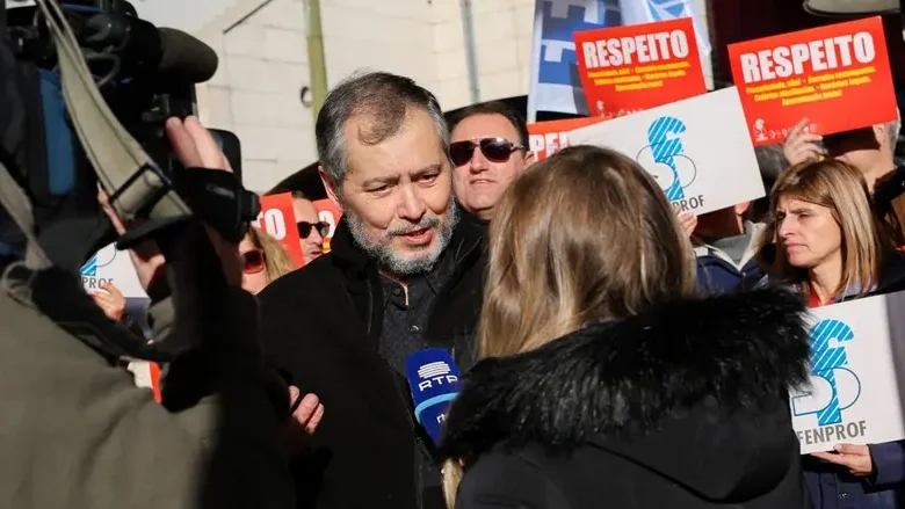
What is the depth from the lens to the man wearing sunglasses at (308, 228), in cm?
619.5
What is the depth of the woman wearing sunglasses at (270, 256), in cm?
476.6
